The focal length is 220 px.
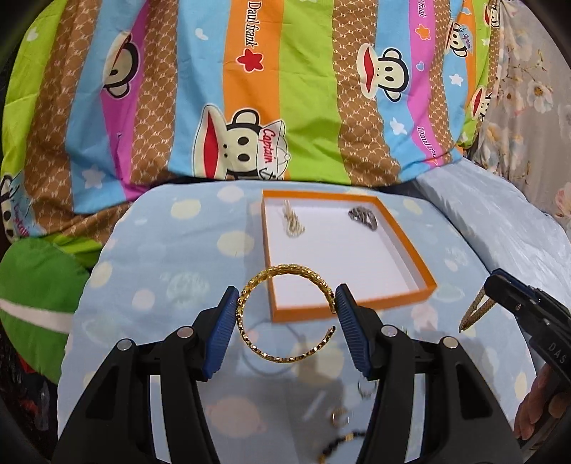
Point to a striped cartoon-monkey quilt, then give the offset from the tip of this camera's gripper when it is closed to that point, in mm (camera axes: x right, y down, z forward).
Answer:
(249, 89), offset (-78, -347, 275)

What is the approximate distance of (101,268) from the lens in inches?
8.57

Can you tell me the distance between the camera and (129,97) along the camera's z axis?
366 mm

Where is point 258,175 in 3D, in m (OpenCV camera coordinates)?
(-0.055, -0.116, 0.444)

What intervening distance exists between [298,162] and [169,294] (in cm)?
39.1

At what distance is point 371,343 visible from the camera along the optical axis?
0.230 feet

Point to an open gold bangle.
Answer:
(278, 314)

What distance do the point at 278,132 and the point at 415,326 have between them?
0.447 meters

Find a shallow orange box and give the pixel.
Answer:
(424, 285)

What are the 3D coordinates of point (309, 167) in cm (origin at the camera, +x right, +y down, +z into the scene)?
(5.6, -14.7, 49.0)

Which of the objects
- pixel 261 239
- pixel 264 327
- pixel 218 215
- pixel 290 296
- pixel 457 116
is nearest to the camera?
pixel 264 327

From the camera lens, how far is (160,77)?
1.186 feet

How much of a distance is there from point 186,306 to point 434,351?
0.732 feet

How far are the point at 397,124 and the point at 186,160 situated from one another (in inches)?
22.61

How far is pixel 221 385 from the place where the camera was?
0.155 m

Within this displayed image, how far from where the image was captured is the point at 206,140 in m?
0.416

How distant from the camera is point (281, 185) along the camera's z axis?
407 millimetres

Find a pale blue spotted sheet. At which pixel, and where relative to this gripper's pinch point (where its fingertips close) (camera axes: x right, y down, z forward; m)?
(171,250), offset (-0.150, -0.010, 0.133)

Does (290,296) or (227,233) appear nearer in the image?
(290,296)

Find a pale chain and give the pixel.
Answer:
[293,221]

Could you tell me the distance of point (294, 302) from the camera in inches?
9.11

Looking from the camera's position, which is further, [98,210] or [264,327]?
[98,210]
